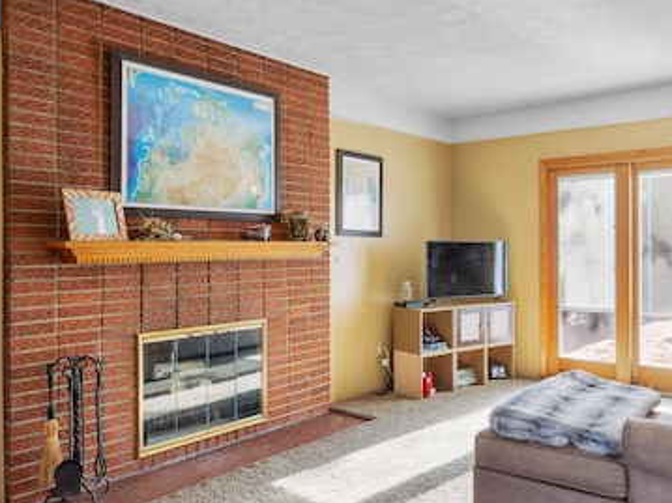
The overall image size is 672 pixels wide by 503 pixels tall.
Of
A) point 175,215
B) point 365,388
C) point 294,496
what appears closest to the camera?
point 294,496

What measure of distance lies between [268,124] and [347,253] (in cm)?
132

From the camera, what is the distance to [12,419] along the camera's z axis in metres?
3.09

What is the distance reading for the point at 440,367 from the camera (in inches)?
204

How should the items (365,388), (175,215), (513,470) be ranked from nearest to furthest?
1. (513,470)
2. (175,215)
3. (365,388)

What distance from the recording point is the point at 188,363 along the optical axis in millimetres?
3758

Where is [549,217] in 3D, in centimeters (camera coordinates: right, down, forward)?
(194, -31, 534)

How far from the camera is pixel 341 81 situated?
4772 mm

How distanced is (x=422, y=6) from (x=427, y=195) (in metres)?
2.67

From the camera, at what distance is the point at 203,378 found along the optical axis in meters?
3.83

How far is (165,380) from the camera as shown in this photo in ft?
12.0

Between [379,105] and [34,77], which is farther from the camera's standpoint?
[379,105]

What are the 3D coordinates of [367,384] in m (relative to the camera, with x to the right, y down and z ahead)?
(0.28, 1.12, 5.15)

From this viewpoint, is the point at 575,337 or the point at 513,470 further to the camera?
the point at 575,337

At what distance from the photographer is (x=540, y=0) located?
308 centimetres

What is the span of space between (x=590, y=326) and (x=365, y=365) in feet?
6.55

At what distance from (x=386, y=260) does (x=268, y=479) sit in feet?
8.00

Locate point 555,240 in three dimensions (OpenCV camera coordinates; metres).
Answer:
(1.99, -0.10, 5.33)

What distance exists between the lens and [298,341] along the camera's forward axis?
4.36 metres

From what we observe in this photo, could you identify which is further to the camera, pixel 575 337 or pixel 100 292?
pixel 575 337

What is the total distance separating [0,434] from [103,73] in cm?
186

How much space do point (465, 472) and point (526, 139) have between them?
3.30 meters

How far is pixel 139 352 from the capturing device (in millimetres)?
3514
